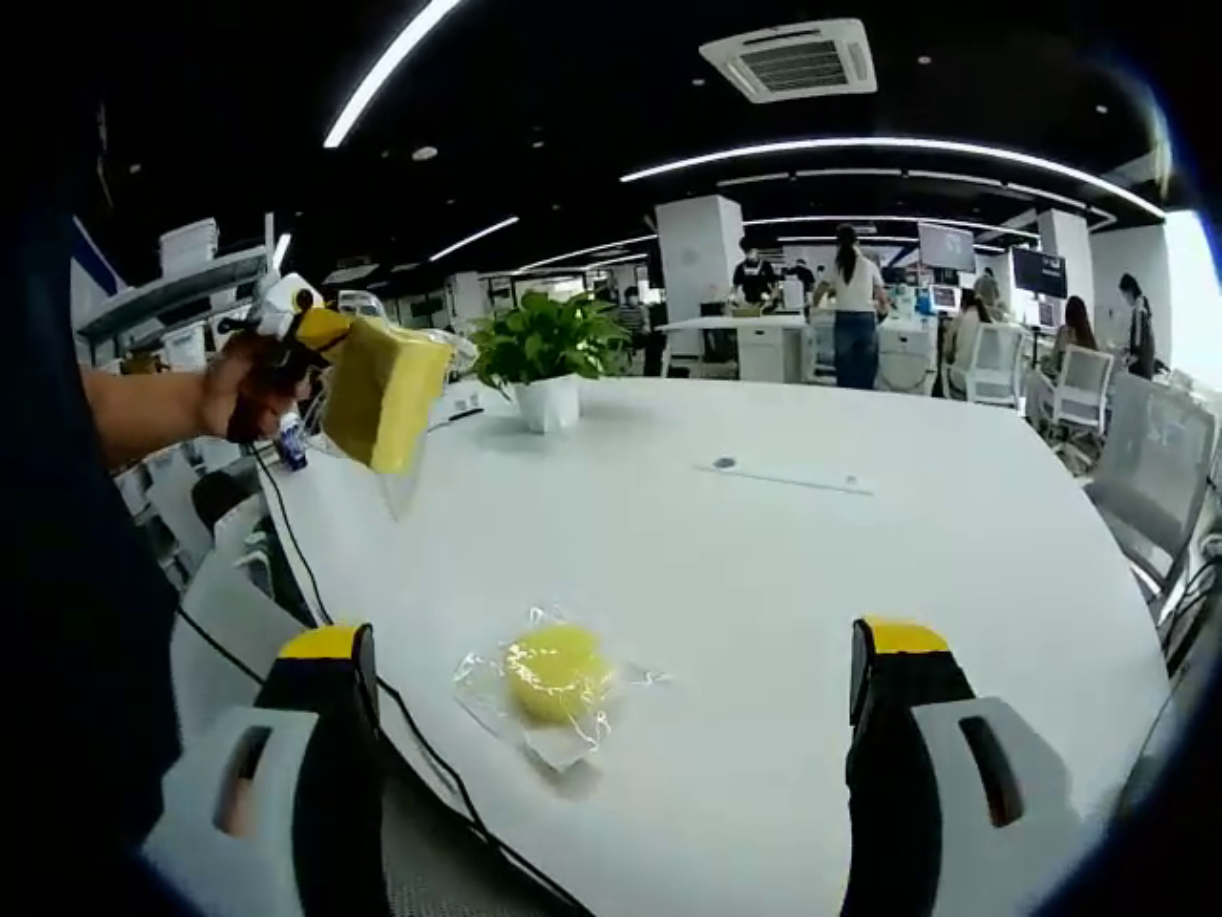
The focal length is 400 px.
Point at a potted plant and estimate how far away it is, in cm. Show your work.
Location: (545, 363)
Edge pixels: (512, 394), (574, 296)
Size in the image = √((574 − 512)² + (394 − 296)²) = 116 px
Real size ≈ 26.6 cm
Depth = focal length × real size ÷ size in the image = 400 × 26.6 ÷ 116 = 91.7 cm
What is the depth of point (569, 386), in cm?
91.4
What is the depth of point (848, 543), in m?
0.40
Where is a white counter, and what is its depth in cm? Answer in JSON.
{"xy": [841, 574], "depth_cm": 35.9}
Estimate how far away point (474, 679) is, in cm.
30.2
